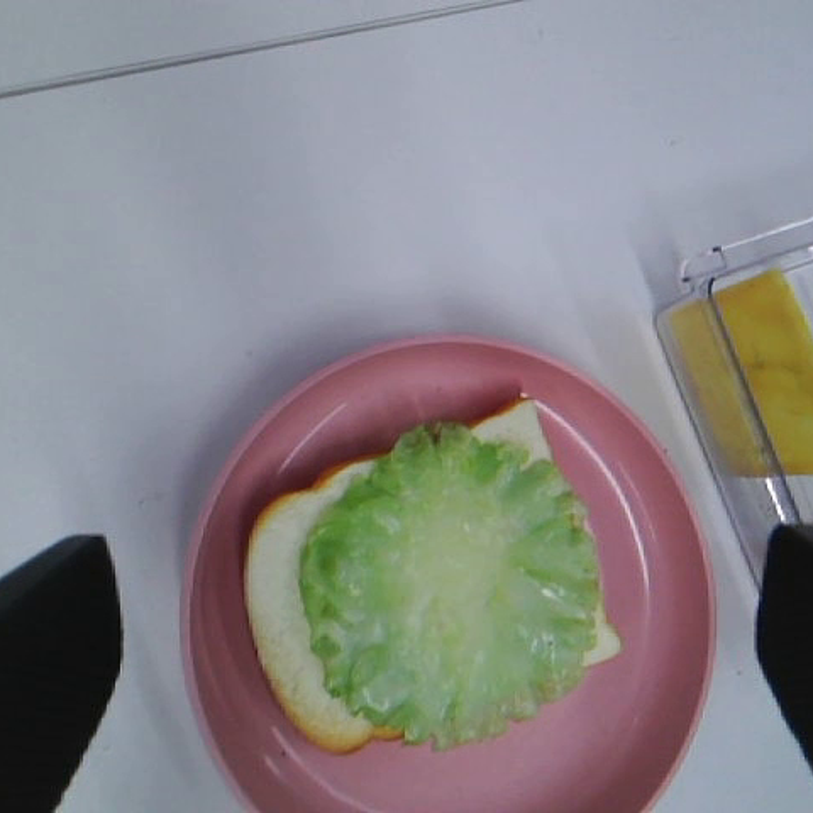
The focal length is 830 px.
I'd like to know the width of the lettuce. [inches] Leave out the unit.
4.5
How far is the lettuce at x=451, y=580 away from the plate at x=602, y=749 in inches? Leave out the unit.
3.9
